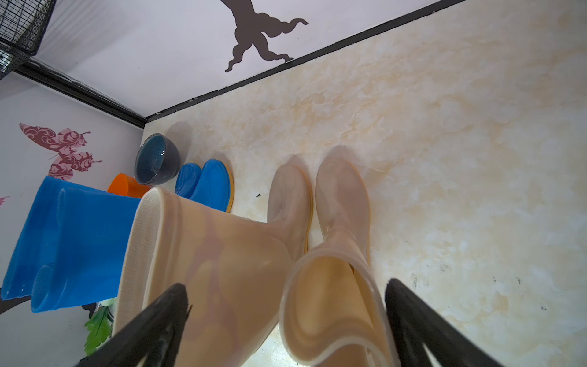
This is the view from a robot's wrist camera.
Q1. Would the beige boot located at (231, 256) remain out ahead of the end effector after it moves 0.04 metres forward? Yes or no?
A1. yes

Q2. quick check: the beige boot located at (231, 256) left or right of the tool tip
A2. left

